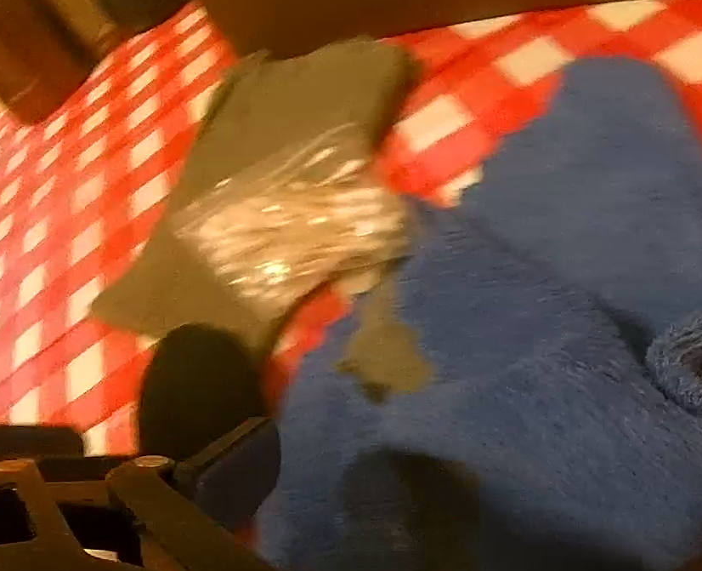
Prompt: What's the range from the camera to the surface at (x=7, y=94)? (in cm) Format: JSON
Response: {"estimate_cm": 55.9}

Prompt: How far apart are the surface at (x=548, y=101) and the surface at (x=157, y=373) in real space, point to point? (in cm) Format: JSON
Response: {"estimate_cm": 19.5}

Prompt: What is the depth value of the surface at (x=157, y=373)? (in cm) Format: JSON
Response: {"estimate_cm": 25.2}

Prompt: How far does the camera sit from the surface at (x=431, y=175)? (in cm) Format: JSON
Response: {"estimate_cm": 26.2}

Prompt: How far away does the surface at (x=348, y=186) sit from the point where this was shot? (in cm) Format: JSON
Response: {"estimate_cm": 23.7}

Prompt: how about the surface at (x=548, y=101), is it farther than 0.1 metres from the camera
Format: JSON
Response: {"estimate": true}

